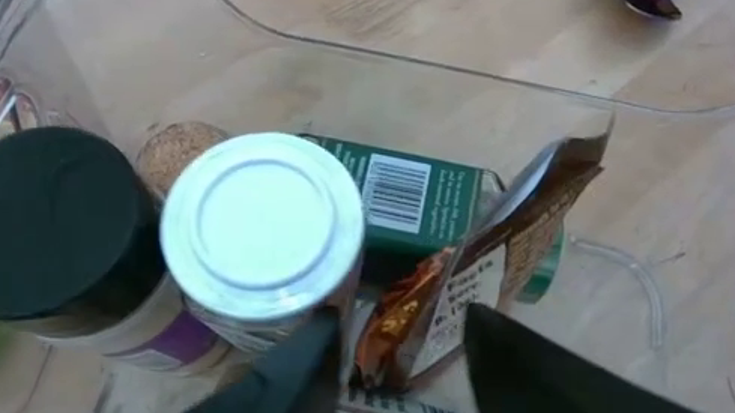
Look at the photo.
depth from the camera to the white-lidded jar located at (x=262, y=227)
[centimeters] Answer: About 10.9 centimeters.
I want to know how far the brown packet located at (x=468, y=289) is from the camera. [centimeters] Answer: About 12.6 centimeters.
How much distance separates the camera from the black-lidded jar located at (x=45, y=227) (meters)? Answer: About 0.104 meters.
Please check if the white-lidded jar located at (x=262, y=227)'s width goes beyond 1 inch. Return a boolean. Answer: True
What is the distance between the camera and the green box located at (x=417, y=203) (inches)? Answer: About 7.2 inches.
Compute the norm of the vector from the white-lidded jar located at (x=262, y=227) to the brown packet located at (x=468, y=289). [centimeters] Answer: About 5.5 centimeters.
